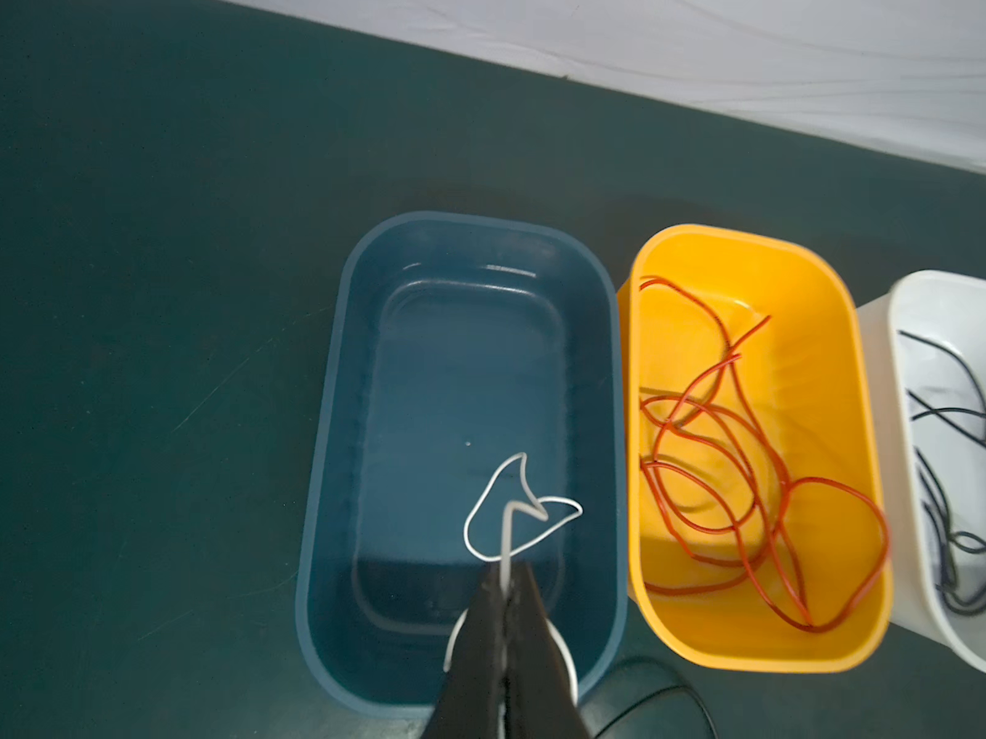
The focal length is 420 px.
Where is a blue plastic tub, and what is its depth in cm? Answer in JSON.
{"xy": [475, 367], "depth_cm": 29.6}
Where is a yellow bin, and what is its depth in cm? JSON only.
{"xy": [754, 275], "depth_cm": 31.2}
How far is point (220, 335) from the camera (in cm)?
27.9
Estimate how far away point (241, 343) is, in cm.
28.0
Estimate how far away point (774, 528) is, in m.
0.301
